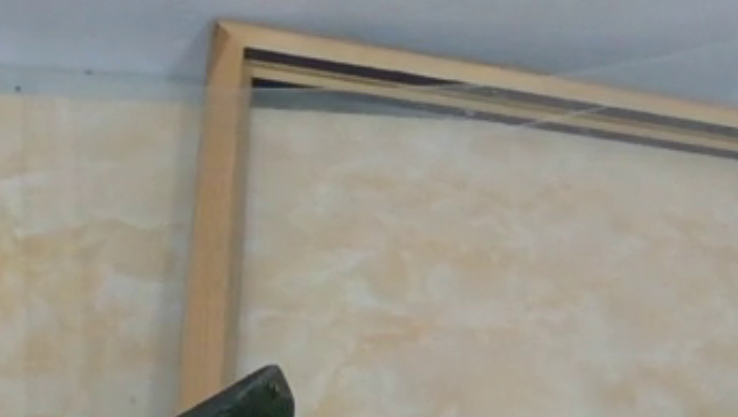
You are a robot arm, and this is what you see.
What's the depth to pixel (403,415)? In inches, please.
14.6 in
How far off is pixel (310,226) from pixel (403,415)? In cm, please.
9.6 cm
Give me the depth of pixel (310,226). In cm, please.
42.0 cm
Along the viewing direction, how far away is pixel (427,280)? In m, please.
0.414 m
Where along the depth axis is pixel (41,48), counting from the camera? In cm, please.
45.5 cm
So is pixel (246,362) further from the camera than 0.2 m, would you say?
yes
